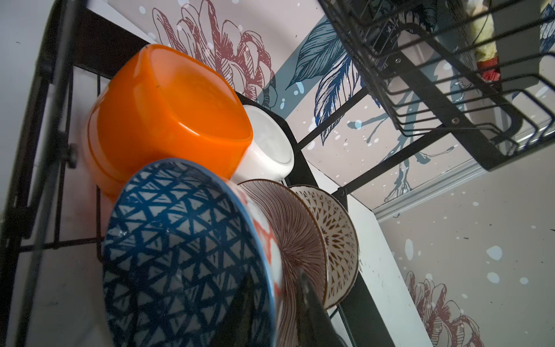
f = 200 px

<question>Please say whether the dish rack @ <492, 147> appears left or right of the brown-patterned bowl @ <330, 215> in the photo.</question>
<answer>right</answer>
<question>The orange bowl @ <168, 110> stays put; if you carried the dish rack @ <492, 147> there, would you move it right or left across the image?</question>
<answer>left</answer>
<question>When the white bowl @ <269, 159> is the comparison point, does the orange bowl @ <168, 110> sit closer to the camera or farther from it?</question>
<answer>closer</answer>
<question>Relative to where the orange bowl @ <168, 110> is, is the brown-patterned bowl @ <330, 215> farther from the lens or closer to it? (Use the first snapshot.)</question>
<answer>farther</answer>
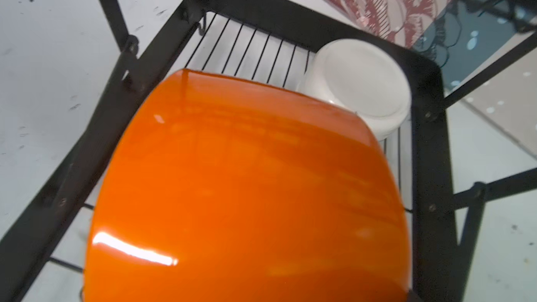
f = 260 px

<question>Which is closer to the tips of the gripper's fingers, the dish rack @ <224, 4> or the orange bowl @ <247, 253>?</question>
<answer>the orange bowl</answer>
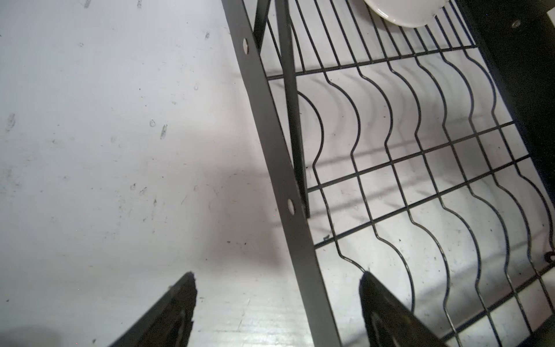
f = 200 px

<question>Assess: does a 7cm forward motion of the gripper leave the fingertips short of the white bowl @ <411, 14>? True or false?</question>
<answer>true</answer>
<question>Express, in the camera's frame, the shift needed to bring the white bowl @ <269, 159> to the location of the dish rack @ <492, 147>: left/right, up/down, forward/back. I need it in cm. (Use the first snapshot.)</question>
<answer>right 21.4cm / up 0.9cm / back 3.4cm</answer>
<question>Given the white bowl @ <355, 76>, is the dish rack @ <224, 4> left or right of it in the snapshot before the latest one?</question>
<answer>left</answer>
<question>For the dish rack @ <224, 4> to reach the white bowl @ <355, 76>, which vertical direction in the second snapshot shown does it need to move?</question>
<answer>down</answer>
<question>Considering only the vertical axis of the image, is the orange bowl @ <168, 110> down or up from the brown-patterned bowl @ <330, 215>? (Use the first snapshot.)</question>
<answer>up</answer>
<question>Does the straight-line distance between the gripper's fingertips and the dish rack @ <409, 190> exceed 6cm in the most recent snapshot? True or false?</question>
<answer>true</answer>
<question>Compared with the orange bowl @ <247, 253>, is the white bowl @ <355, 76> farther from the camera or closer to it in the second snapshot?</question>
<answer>farther</answer>
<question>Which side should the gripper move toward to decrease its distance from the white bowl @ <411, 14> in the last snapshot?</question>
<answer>right</answer>
